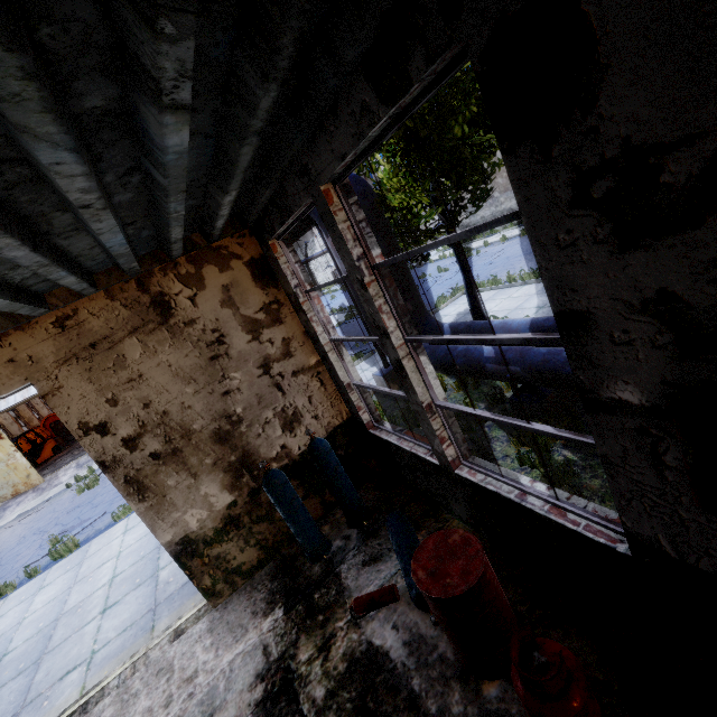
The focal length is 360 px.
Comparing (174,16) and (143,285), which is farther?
(143,285)

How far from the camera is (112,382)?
450 cm

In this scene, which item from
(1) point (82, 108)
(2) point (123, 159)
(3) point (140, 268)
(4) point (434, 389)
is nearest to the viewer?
(1) point (82, 108)

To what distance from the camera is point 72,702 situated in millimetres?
4953

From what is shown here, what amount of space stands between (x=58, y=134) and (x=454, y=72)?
1807mm

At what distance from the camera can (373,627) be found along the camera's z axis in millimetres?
3855

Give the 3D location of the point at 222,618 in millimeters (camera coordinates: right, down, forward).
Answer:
(-1878, 3593, 4945)

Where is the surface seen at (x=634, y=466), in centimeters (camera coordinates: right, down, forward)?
(154, 60, 200)

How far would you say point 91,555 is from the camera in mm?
8914

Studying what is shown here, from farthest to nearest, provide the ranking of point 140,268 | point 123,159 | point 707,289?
point 140,268 → point 123,159 → point 707,289

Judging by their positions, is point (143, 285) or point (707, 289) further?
point (143, 285)

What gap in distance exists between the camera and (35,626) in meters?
7.13

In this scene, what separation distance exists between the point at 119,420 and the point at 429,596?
4.13m

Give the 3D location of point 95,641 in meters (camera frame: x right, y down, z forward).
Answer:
(-4.32, 4.65, 5.89)

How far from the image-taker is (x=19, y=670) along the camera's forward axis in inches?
241

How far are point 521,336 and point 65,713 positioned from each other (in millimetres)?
7238

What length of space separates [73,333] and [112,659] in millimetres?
4914

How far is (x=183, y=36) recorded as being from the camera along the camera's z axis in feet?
4.18

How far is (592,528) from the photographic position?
269 centimetres

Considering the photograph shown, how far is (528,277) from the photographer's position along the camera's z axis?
12.3 m

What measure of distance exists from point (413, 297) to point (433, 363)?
2.22 meters

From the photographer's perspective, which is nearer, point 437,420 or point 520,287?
point 437,420

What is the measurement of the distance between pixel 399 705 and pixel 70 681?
17.9 ft
